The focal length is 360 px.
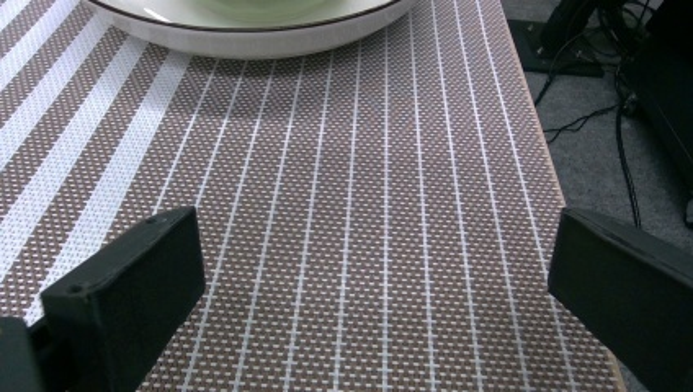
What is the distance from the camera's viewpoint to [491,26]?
0.621 ft

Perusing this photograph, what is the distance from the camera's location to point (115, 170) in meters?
0.127

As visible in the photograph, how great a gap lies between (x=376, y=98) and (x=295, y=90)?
0.036m

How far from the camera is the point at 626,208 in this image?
3.080ft

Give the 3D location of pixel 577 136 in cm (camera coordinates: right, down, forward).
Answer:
(70.7, -18.1, 107.6)

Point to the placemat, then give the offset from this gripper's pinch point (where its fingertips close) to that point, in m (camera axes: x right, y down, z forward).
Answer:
(360,213), offset (-0.004, 0.000, 0.011)

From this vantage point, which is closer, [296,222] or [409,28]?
[296,222]

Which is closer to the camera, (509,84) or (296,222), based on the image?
(296,222)

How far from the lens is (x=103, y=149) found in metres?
0.131

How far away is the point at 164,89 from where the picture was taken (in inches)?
5.92

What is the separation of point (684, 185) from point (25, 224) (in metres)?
1.368

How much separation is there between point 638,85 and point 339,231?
1.389m

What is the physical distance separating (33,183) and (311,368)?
0.114 meters

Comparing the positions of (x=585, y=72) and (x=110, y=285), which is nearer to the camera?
(x=110, y=285)

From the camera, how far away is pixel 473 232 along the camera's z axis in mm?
122

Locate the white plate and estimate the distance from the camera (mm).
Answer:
[245, 31], 123 mm

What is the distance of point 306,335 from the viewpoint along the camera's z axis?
101 millimetres

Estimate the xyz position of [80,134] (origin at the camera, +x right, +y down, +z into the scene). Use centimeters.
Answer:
(-10.1, -2.3, 13.5)

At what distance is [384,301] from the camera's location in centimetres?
10.7
